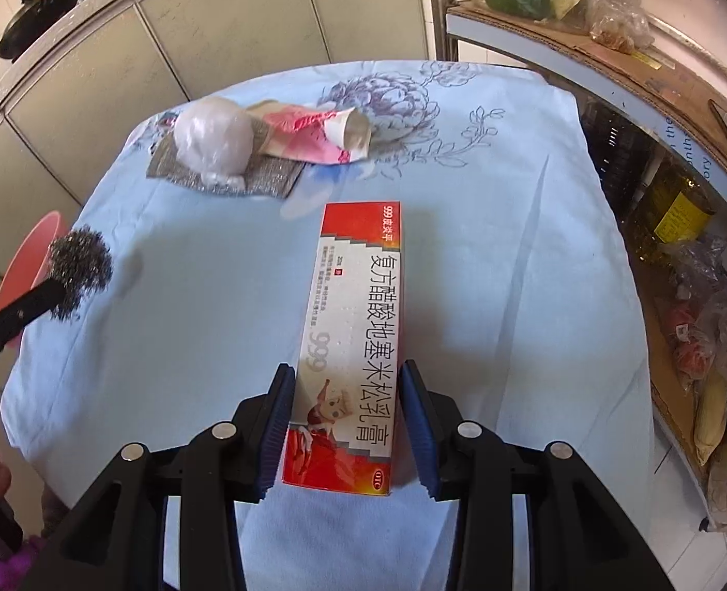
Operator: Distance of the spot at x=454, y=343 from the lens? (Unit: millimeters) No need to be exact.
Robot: 142 mm.
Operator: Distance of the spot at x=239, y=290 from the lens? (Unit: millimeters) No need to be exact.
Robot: 176 mm.
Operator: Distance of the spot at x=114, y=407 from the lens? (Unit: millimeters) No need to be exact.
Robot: 150 mm.
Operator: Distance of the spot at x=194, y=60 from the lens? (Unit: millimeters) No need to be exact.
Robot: 512 mm.
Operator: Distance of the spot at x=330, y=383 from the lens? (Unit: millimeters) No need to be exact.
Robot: 108 mm.
